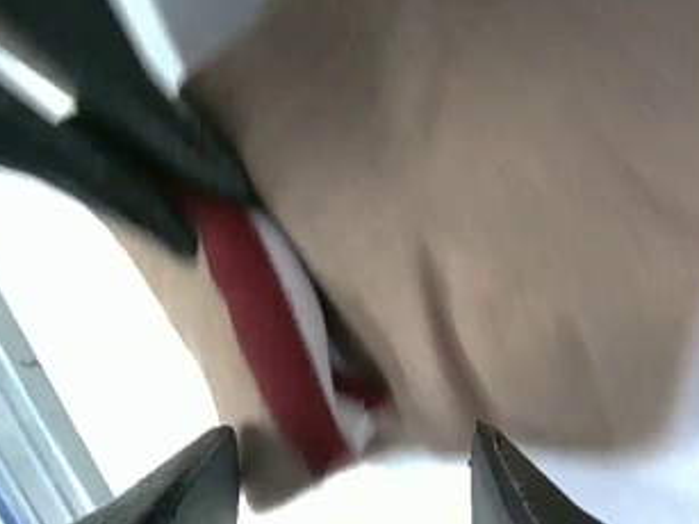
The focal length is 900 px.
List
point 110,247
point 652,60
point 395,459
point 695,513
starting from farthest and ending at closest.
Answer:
1. point 110,247
2. point 395,459
3. point 695,513
4. point 652,60

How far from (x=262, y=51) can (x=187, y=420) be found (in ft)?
0.36

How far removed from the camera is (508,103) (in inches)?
5.20

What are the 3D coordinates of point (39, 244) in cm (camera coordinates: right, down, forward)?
(-8.1, -0.4, 23.8)

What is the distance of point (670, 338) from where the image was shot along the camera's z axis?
12.9cm

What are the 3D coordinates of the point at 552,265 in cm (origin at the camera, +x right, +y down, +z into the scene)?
(3.1, 0.1, 13.7)

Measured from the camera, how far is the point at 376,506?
194 millimetres

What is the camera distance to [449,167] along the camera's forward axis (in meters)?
0.14

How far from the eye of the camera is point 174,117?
0.441ft

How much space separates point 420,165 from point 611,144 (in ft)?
0.11

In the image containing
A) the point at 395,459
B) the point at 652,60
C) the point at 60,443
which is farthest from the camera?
the point at 60,443

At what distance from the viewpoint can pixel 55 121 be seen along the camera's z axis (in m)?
0.12

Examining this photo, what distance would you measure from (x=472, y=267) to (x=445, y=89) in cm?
2.9

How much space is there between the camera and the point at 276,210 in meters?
0.16

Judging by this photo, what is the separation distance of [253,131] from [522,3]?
0.172ft

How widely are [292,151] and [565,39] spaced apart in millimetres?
52

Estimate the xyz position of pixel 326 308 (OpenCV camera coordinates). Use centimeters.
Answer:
(-0.4, 0.9, 16.5)

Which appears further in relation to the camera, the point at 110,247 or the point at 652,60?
the point at 110,247

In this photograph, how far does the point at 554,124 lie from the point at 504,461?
48mm

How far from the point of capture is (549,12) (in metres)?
0.12

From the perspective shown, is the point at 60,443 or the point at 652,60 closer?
the point at 652,60

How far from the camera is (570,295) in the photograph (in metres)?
0.14

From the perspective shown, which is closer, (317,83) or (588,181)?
(588,181)
